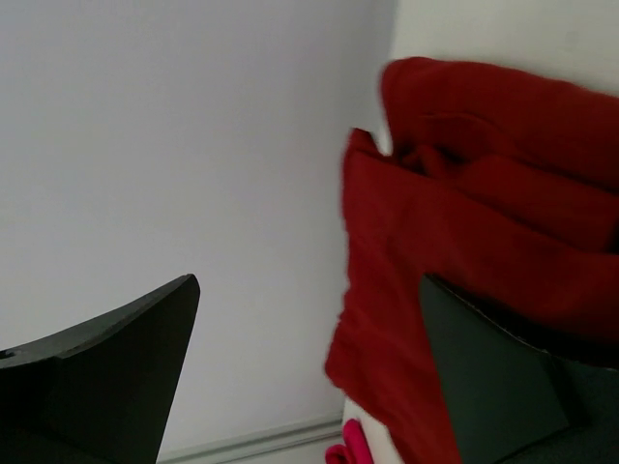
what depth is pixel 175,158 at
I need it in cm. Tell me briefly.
From the lens, pixel 175,158 is about 28.8 centimetres away.
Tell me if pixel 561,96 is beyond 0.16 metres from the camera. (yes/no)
no
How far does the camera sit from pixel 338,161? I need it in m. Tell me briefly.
The depth of pixel 338,161 is 0.322 metres.
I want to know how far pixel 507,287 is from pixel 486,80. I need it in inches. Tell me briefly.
The direct distance between pixel 507,287 and pixel 486,80 works out to 3.1 inches.
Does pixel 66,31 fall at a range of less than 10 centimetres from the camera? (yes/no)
no
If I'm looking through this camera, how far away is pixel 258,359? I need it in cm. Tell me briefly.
Looking through the camera, pixel 258,359 is about 48.4 centimetres away.
